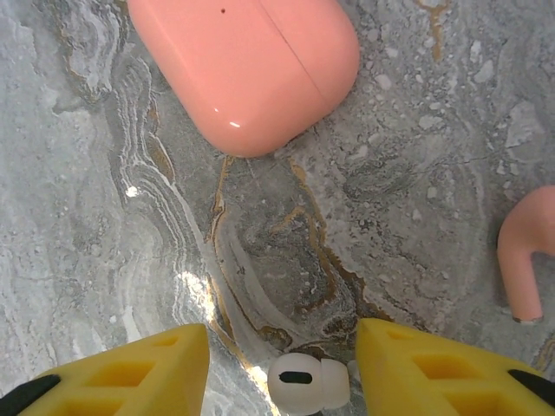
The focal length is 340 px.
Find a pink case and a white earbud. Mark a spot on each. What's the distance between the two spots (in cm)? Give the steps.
Pink case: at (257, 69), depth ≈ 7.6 cm
White earbud: at (305, 385), depth ≈ 9.4 cm
Gap across the image ≈ 8.2 cm
Depth gap = 9.4 − 7.6 = 1.8 cm
Distance = √(gap across the image² + depth gap²) = √(8.2² + 1.8²) = 8.4 cm
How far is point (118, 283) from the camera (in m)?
0.112
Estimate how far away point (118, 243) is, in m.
0.111
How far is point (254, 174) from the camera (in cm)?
9.9
